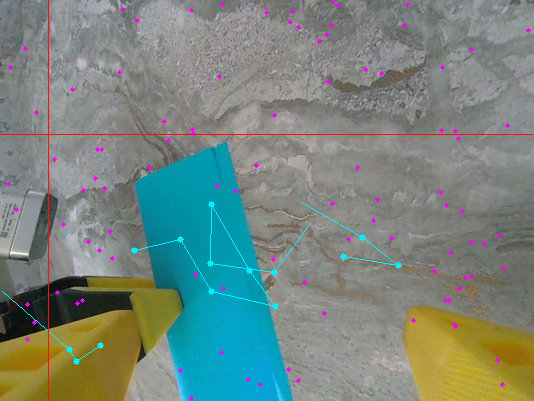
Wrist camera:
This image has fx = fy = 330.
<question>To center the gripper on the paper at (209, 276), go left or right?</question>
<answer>Left</answer>
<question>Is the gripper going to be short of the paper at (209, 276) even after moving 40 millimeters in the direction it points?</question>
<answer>Yep</answer>
